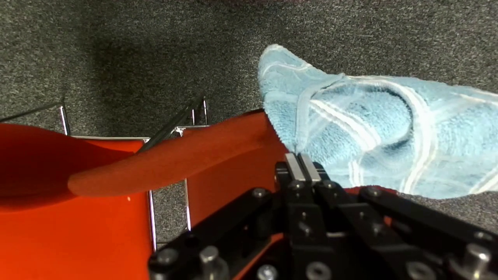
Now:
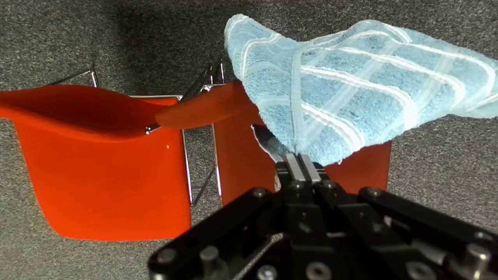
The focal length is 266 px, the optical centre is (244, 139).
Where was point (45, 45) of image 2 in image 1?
[11, 76]
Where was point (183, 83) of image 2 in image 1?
[161, 120]
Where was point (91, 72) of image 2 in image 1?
[59, 106]
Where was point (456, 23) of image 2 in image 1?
[450, 66]
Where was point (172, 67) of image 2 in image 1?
[150, 103]
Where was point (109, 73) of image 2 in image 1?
[80, 108]
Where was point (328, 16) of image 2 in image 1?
[318, 56]
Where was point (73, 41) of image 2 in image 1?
[42, 73]
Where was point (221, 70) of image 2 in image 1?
[203, 108]
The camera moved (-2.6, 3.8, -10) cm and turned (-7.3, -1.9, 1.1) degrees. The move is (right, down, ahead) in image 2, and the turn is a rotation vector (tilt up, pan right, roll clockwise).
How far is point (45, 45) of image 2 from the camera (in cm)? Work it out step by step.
Match in image 1: (11, 76)
Lens distortion: small
With the camera's turn undone = (11, 76) rotated by (7.3, 1.9, -1.1) degrees = (16, 46)
Disparity in x = 16 - 45 = -29 px
Pixels from centre = 16 - 244 = -228 px
Depth = (focal length * move right - pixels from centre * move ahead) / disparity = (266 * (-2.6) - (-228) * (-10)) / (-29) = (-691.6 - 2280) / (-29) = -2971.6 / (-29) = 102.5 cm
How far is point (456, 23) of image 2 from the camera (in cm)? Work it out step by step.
Match in image 1: (450, 66)
Lens distortion: small
With the camera's turn undone = (450, 66) rotated by (7.3, 1.9, -1.1) degrees = (473, 21)
Disparity in x = 473 - 456 = 17 px
Pixels from centre = 473 - 244 = 229 px
Depth = (focal length * move right - pixels from centre * move ahead) / disparity = (266 * (-2.6) - 229 * (-10)) / 17 = (-691.6 - (-2290)) / 17 = 1598.4 / 17 = 94.0 cm
